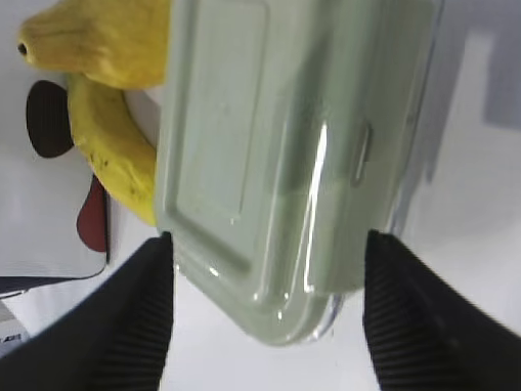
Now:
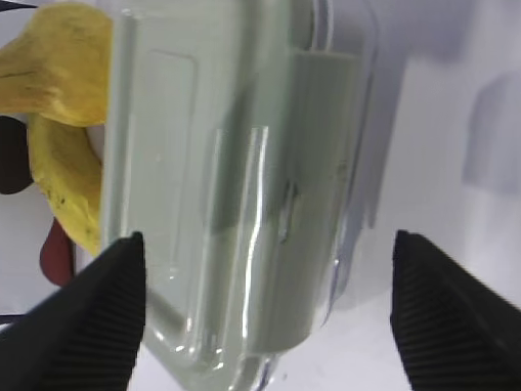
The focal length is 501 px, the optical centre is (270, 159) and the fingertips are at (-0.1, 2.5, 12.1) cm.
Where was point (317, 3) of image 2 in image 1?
out of view
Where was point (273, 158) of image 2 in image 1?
[350, 103]
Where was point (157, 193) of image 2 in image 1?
[222, 145]
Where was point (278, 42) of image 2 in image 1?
out of view
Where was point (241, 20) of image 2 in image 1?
out of view
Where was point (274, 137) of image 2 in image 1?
[353, 81]
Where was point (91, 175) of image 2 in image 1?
[133, 138]
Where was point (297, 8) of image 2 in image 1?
out of view
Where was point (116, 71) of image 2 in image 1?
[181, 23]
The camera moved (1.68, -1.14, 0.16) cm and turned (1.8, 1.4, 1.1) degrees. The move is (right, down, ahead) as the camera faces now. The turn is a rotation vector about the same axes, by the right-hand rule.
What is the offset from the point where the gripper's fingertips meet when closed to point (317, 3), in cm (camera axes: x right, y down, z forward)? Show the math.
In image 1: out of view, so can't triangulate
Estimated depth ≈ 12.6 cm
Right of the camera = (x - centre x) * depth / focal length = (317 - 270) * 12.6 / 501 = 1.2 cm
Down from the camera = (y - centre y) * depth / focal length = (3 - 159) * 12.6 / 501 = -3.9 cm
Offset = (right, down, depth) - fingertips = (1.2, -3.9, 12.6) - (-0.1, 2.5, 12.1) = (1.3, -6.4, 0.5) cm
If I closed now, would that point be between the fingertips? no
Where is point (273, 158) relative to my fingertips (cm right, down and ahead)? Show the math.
In image 1: (350, 103)
Lens distortion: small
Without the rotation = (350, 103) rotated by (-1.8, -1.4, -1.1) degrees = (336, 118)
Shift in x = 336 - 273 = 63 px
Pixels from centre = 336 - 270 = 66 px
Depth = (focal length * move right - pixels from centre * move ahead) / shift = (501 * 1.68 - 66 * 0.16) / 63 = (841.68 - 10.56) / 63 = 831.12 / 63 = 13.2 cm
Right of the camera = (x - centre x) * depth / focal length = (273 - 270) * 13.2 / 501 = 0.1 cm
Down from the camera = (y - centre y) * depth / focal length = (158 - 159) * 13.2 / 501 = 0.0 cm
Offset = (right, down, depth) - fingertips = (0.1, 0.0, 13.2) - (-0.1, 2.5, 12.1) = (0.2, -2.5, 1.1) cm
If I closed now, would that point be between the fingertips? no
